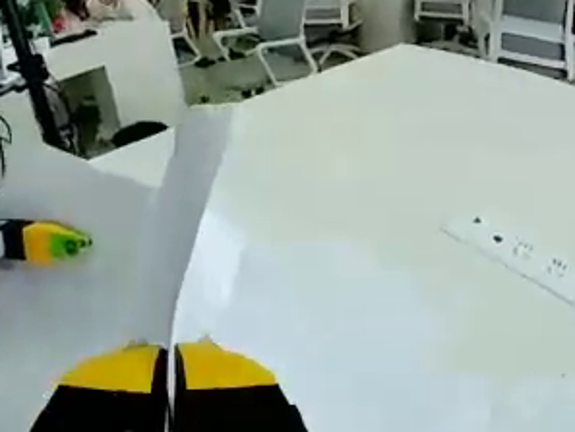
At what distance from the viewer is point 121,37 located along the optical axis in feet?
5.91

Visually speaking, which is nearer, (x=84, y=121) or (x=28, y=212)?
(x=28, y=212)

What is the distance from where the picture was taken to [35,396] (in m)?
0.24

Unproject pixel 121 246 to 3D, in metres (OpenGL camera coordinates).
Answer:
(-0.118, -0.024, -0.274)

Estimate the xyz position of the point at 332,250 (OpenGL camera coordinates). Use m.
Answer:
(0.042, -0.033, -0.380)

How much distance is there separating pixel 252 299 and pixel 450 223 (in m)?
0.21

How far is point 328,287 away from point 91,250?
0.631ft

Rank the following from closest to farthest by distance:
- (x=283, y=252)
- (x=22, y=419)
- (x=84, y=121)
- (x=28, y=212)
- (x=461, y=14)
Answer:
(x=22, y=419)
(x=28, y=212)
(x=283, y=252)
(x=84, y=121)
(x=461, y=14)

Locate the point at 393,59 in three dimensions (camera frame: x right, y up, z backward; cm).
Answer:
(26.1, 34.2, -86.9)

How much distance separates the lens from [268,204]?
0.45m

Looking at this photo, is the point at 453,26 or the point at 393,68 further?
the point at 453,26

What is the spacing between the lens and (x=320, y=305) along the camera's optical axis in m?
0.33

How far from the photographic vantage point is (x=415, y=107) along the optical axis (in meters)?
0.64

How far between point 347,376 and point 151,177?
370 millimetres

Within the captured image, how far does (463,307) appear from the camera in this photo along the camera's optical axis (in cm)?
30.9

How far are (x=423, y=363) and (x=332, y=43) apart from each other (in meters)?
3.52

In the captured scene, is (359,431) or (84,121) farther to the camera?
(84,121)

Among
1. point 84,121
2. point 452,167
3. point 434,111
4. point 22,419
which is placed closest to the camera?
point 22,419

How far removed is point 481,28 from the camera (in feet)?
9.80

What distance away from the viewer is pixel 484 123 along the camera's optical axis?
571 millimetres

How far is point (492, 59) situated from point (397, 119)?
1.61m

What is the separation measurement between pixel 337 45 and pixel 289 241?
3.41m

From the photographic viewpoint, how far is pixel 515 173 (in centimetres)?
45.4
